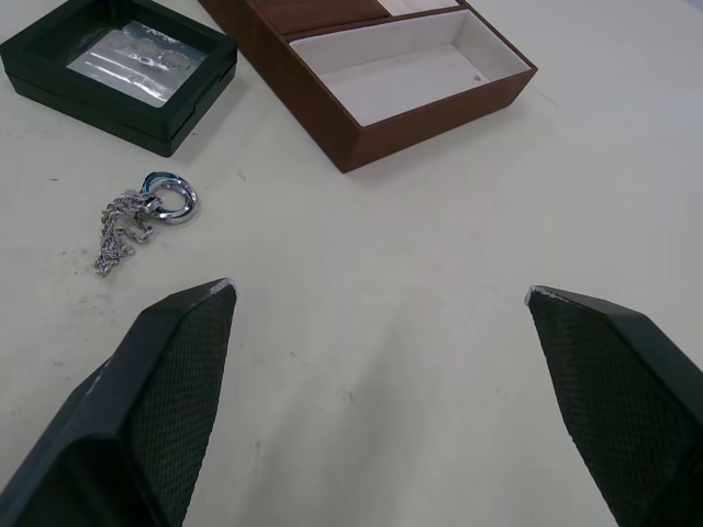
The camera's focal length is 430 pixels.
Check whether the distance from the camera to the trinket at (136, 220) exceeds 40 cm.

no

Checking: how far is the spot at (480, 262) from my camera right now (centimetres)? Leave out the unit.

20.7

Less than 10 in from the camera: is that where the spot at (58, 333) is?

yes

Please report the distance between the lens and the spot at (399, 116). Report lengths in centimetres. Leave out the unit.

19.9

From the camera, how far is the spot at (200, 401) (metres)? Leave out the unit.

0.079

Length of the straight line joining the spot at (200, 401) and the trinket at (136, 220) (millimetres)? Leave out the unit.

105

